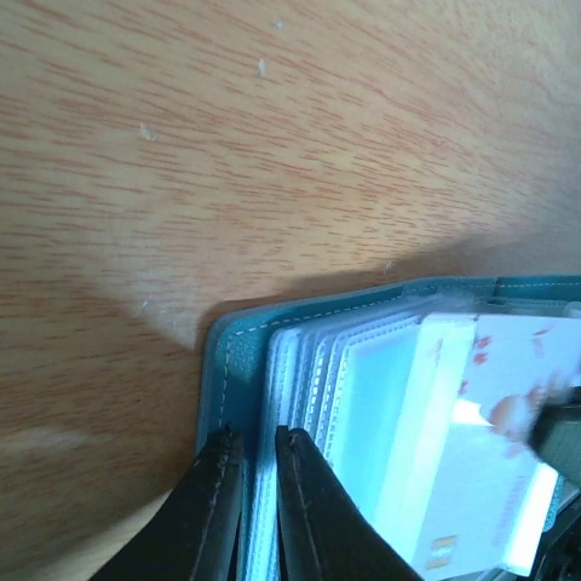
<question>What move do the gripper fingers need, in their own frame, to reach the flat blue-grey folding card holder at (234,351)? I need it in metres. Count right and up and forward as positive.</question>
<answer>(-0.005, 0.023, 0.003)</answer>
